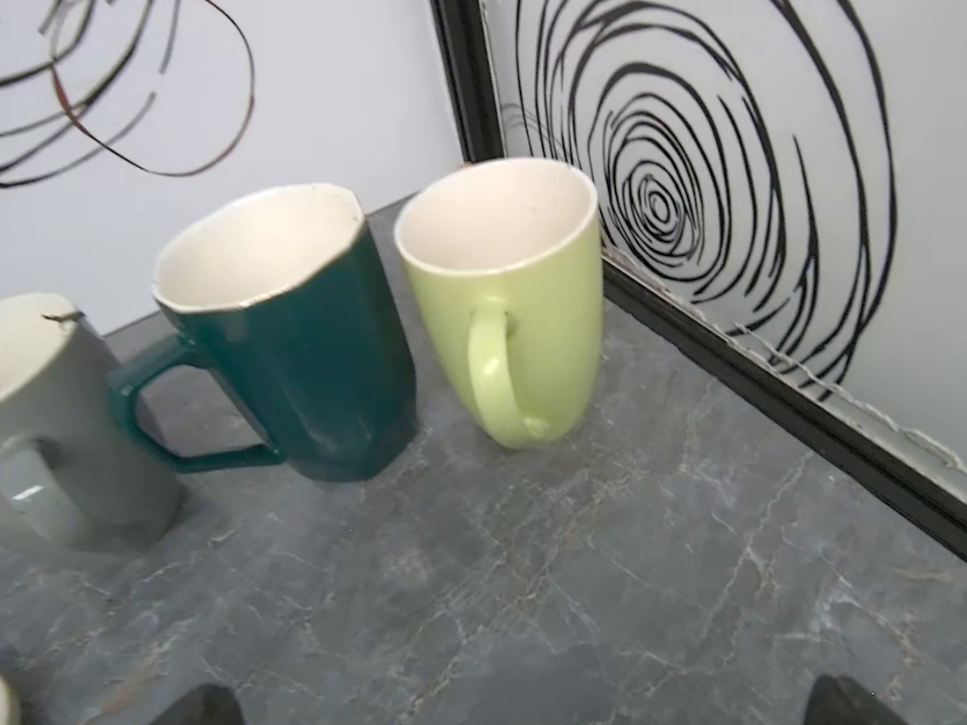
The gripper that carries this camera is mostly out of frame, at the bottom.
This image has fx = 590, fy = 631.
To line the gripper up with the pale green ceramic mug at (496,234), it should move 0.014 metres to the left and 0.019 metres up.
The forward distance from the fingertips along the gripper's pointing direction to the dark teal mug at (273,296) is 0.128 metres.
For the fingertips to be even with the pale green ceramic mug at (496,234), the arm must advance 0.210 metres.
